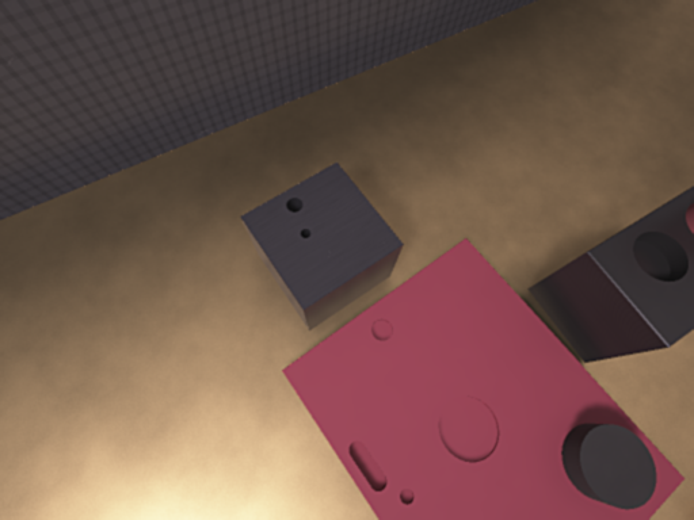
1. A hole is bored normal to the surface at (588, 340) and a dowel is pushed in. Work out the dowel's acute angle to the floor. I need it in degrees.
About 0°.
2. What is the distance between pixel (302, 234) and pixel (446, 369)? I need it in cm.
About 13.2 centimeters.
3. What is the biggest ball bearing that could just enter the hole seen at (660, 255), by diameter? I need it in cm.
About 3.2 centimeters.
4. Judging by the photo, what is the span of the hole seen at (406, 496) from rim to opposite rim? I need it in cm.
About 0.9 centimeters.
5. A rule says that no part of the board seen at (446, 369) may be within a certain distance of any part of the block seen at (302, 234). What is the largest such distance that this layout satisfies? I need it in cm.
About 1.1 centimeters.
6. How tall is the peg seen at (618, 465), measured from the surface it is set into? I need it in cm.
About 2.0 centimeters.
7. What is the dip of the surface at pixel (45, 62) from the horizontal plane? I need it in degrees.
About 90°.
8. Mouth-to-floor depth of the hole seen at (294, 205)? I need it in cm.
About 1.6 centimeters.
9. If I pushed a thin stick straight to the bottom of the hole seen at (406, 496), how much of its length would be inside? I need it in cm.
About 0.5 centimeters.
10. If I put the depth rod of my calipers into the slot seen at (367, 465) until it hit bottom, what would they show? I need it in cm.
About 0.7 centimeters.
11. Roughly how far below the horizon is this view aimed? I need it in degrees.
About 69°.
